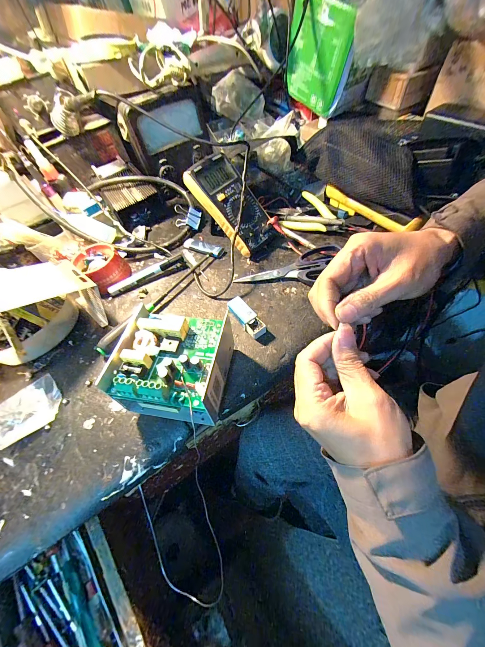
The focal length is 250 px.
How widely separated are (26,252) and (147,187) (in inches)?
10.24

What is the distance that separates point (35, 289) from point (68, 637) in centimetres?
44.5

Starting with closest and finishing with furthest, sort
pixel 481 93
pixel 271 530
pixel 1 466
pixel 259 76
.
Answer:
1. pixel 1 466
2. pixel 481 93
3. pixel 259 76
4. pixel 271 530

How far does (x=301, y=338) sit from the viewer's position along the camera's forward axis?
34.2 centimetres

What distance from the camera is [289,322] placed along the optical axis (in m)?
0.357

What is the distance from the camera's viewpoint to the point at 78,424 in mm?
307

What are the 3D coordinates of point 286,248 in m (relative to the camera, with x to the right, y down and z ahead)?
(0.080, -0.134, 0.448)

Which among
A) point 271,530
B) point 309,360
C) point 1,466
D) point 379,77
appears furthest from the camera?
point 271,530

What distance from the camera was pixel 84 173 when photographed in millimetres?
596

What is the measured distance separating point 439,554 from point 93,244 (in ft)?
1.878

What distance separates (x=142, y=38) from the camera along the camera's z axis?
1.540ft

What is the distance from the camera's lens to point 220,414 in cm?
30.9

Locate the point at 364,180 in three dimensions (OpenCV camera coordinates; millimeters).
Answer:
(197, -232, 404)

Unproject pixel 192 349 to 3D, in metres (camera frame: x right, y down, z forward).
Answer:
(-0.056, 0.029, 0.279)

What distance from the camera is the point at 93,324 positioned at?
1.309ft

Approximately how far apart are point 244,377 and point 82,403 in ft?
0.694

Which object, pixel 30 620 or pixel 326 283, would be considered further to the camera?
pixel 30 620

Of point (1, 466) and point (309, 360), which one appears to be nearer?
point (309, 360)

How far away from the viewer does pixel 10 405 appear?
12.76 inches

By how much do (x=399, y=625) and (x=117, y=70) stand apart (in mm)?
779

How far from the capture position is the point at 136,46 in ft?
1.473

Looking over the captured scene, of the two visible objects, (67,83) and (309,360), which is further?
(67,83)

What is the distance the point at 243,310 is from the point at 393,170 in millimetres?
309
